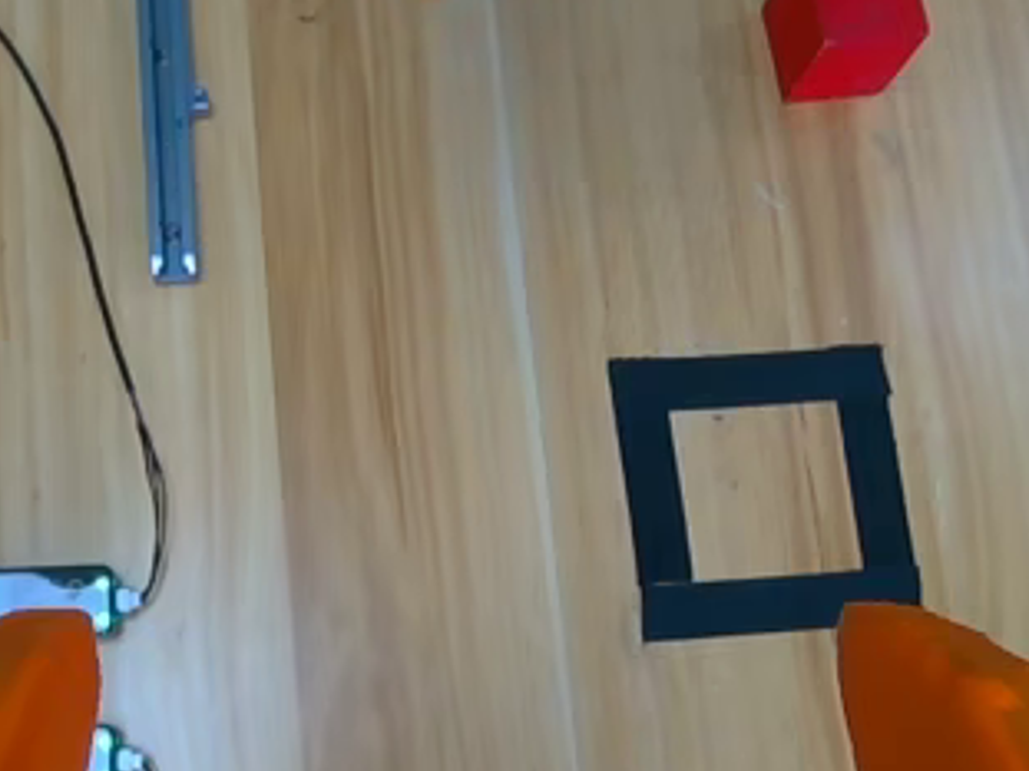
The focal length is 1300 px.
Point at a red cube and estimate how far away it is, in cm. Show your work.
Pixel: (838, 21)
Opposite edges: (765, 29), (926, 6)
Size in pixels = √((926 − 765)² + (29 − 6)²) = 163 px
Physical size ≈ 5.7 cm
Distance from the camera = focal length × physical size / size in pixels = 1300 × 5.7 / 163 = 45.5 cm
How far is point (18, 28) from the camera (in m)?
0.463
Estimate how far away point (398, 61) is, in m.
0.475
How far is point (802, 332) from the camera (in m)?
0.473
